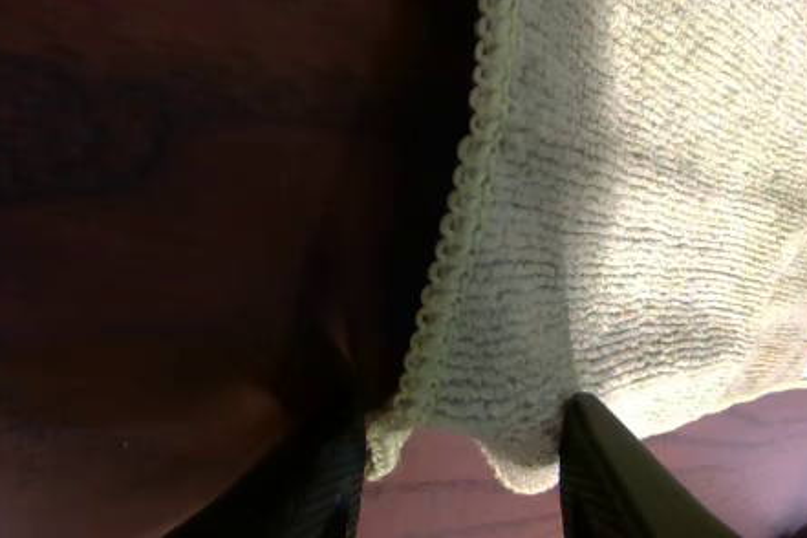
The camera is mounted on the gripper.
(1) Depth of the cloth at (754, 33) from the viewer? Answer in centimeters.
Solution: 12.3 centimeters
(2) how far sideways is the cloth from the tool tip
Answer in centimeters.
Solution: 6.3 centimeters to the right
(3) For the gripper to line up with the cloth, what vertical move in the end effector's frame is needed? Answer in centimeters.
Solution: 5.1 centimeters up
